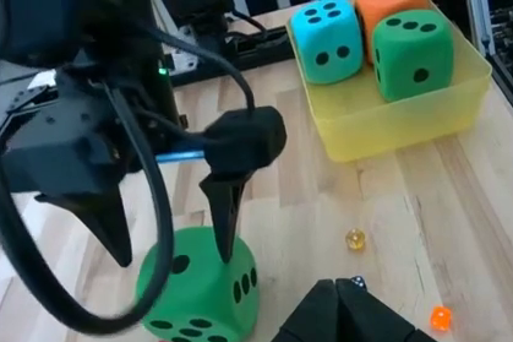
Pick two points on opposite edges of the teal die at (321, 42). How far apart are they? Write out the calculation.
Physical size ≈ 8.5 cm
Endpoints: (296, 49), (360, 32)
Size in the image = √((360 - 296)² + (49 - 32)²) = 66 px
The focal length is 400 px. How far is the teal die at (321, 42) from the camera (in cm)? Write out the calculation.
Distance from the camera = focal length · physical size / size in the image = 400 · 8.5 / 66 = 51.5 cm
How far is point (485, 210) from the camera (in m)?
0.373
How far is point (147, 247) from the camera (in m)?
0.438
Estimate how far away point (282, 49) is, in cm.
61.2
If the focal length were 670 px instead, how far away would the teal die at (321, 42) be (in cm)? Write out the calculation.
Distance from the camera = focal length · physical size / size in the image = 670 · 8.5 / 66 = 86.3 cm
